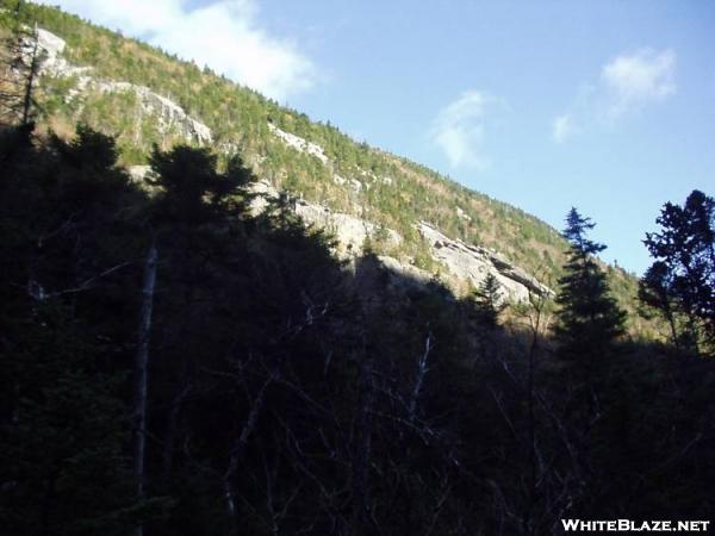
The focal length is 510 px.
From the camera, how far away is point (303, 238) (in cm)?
2008

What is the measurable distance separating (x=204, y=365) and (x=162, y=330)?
1.48 metres

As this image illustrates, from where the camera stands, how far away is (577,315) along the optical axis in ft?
73.9

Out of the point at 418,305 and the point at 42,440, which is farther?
the point at 418,305

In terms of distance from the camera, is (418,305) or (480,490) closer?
(480,490)

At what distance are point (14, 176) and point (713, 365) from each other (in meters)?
25.6

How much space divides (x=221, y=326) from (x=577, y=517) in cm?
1354

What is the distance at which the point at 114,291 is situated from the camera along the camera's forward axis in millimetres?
13695

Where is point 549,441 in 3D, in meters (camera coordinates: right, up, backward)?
(1.17, -1.05, -3.09)

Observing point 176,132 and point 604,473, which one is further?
point 176,132

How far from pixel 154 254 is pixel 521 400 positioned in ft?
32.2

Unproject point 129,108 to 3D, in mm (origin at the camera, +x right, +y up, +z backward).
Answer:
(-24289, 16932, -54188)

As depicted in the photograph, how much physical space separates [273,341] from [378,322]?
12.0 meters

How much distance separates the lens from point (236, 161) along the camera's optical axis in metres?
18.9

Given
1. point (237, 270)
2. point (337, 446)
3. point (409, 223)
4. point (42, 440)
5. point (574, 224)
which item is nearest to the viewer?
point (337, 446)

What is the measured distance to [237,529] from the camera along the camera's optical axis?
9508mm

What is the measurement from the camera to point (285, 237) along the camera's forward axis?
1961 cm

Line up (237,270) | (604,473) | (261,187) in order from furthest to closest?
(261,187) → (237,270) → (604,473)

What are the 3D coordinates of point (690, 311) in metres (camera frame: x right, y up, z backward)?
(14.22, -1.86, -21.73)

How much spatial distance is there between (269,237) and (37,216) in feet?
28.4

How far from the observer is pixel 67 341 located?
7.31 metres

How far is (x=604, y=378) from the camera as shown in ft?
45.0

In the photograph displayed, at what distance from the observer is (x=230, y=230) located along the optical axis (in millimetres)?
17625
